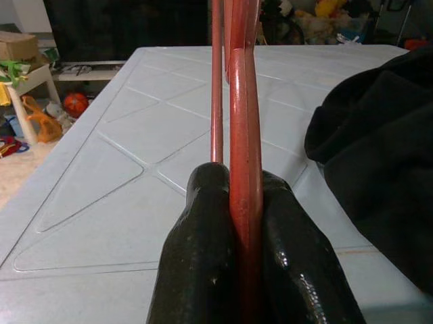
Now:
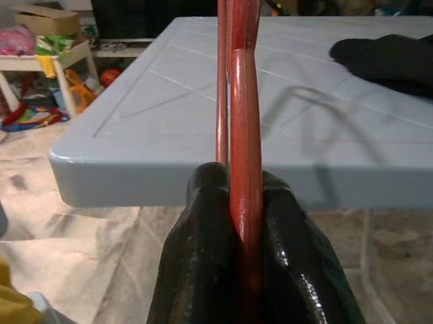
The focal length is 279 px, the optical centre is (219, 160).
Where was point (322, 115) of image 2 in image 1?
hidden
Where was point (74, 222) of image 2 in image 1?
hidden
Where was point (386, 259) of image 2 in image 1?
hidden
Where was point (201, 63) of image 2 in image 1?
[157, 121]
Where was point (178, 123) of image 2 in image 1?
[111, 250]
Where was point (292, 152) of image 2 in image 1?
hidden
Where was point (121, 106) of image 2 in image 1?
[35, 214]
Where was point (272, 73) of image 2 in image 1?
hidden
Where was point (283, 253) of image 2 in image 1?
on the gripper
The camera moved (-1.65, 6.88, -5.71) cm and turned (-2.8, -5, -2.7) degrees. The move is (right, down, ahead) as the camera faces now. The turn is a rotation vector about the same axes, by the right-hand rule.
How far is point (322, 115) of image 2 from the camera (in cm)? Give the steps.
Same point in image 1: hidden, so can't triangulate
Estimated depth ~ 23.8 cm
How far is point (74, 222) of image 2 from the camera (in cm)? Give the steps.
Same point in image 1: hidden, so can't triangulate
Estimated depth ~ 115.3 cm
